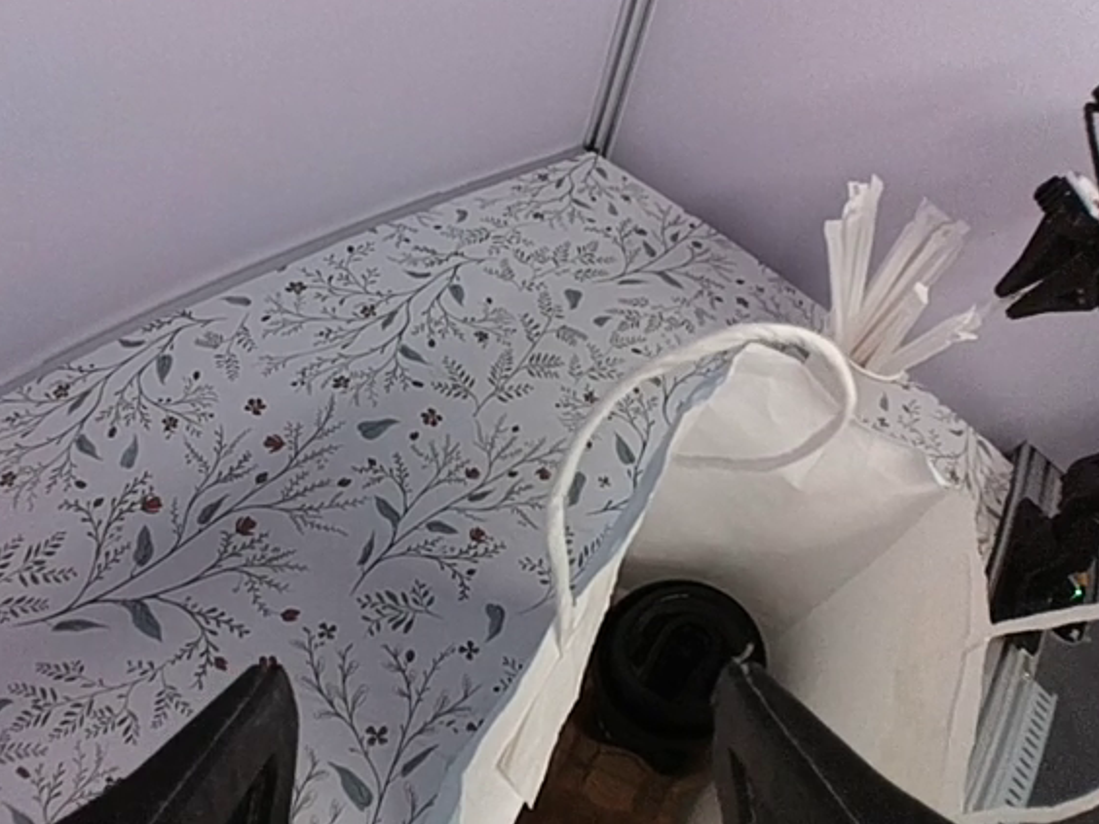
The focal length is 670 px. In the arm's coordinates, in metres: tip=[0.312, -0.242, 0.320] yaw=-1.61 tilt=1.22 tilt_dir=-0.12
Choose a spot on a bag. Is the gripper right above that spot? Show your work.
Bag: pixel (803, 493)
Where the gripper would land: (457, 761)
Gap right in the picture ~ 0.152 m
Gap up in the picture ~ 0.116 m
Picture right, in the arm's axes = (cos(yaw), sin(yaw)) = (cos(-1.61), sin(-1.61)) = (-0.039, -0.999)
Picture up, in the arm's axes = (-sin(yaw), cos(yaw)) = (0.999, -0.039)
Move = gap right * picture right + gap up * picture up = 0.152 * (-0.039, -0.999) + 0.116 * (0.999, -0.039) = (0.110, -0.156) m
Goal = tip + move = (0.312, -0.242) + (0.110, -0.156) = (0.422, -0.398) m
Length of the move = sqrt(0.110**2 + (-0.156)**2) = 0.191 m
Lined up (within 0.02 m)? 0.191 >= 0.02, so no
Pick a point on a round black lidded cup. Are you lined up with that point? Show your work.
Round black lidded cup: pixel (667, 657)
Where the gripper would land: (457, 761)
Gap right in the picture ~ 0.118 m
Gap up in the picture ~ 0.076 m
Picture right, in the arm's axes = (cos(yaw), sin(yaw)) = (cos(-1.61), sin(-1.61)) = (-0.039, -0.999)
Picture up, in the arm's axes = (-sin(yaw), cos(yaw)) = (0.999, -0.039)
Move = gap right * picture right + gap up * picture up = 0.118 * (-0.039, -0.999) + 0.076 * (0.999, -0.039) = (0.071, -0.121) m
Goal = tip + move = (0.312, -0.242) + (0.071, -0.121) = (0.383, -0.363) m
Length of the move = sqrt(0.071**2 + (-0.121)**2) = 0.140 m
Lined up (within 0.02 m)? 0.140 >= 0.02, so no
